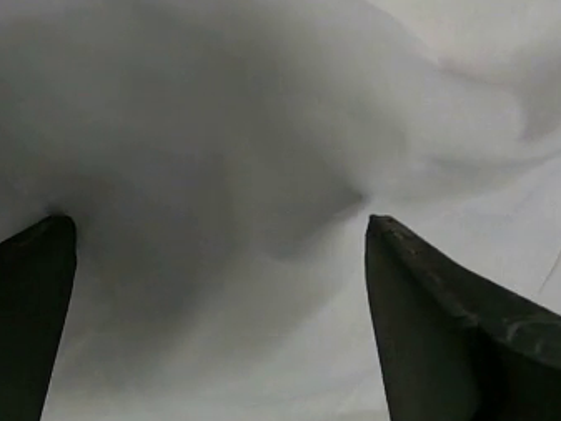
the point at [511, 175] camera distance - 0.180 m
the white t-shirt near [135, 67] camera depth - 0.123 m
